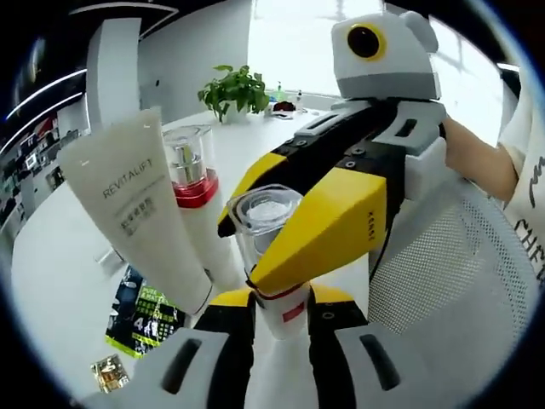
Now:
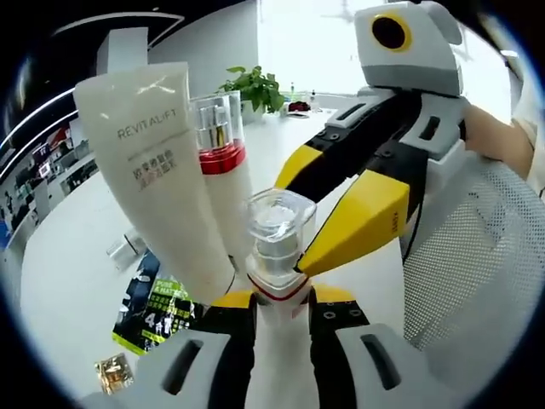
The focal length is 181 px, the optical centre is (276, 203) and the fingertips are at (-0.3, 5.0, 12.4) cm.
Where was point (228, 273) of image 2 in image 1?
[205, 285]
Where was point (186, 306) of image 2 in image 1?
[170, 311]
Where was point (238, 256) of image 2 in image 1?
[214, 268]
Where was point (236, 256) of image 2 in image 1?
[212, 269]
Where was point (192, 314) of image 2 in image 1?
[175, 319]
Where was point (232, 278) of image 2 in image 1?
[209, 288]
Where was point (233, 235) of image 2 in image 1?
[209, 253]
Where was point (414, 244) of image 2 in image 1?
[383, 260]
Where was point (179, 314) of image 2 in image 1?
[164, 319]
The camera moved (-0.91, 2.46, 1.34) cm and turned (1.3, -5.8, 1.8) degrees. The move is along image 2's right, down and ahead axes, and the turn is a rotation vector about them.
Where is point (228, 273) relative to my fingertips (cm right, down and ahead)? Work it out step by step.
In image 1: (205, 285)
Lens distortion: too large to triangulate
Depth by eye ≈ 13.0 cm
Right of the camera ≈ -3.7 cm
Down from the camera ≈ 5.4 cm
From the fingertips = (right, down, depth) - fingertips = (-3.7, 5.4, 13.0) - (-0.3, 5.0, 12.4) = (-3.4, 0.4, 0.6) cm
Would the fingertips close on that exact spot? maybe
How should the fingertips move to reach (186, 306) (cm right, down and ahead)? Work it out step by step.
In image 1: (170, 311)
Lens distortion: too large to triangulate
Depth by eye ≈ 14.0 cm
Right of the camera ≈ -8.8 cm
Down from the camera ≈ 10.0 cm
From the fingertips = (right, down, depth) - fingertips = (-8.8, 10.0, 14.0) - (-0.3, 5.0, 12.4) = (-8.5, 5.0, 1.6) cm
Would the fingertips close on that exact spot? no
